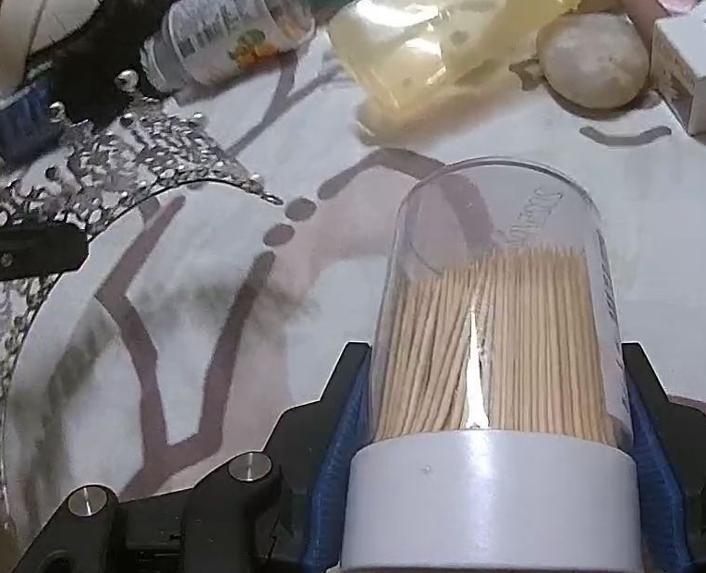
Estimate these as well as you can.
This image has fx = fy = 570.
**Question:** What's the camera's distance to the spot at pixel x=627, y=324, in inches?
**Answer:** approx. 5.8 inches

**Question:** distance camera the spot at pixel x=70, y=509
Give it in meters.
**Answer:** approx. 0.077 meters

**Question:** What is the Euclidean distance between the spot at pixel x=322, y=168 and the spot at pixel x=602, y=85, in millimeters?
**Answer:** approx. 126 millimeters

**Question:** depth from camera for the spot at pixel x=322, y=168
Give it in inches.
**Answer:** approx. 9.8 inches

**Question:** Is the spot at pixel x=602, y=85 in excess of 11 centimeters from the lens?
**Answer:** yes

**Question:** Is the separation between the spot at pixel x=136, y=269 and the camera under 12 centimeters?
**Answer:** no

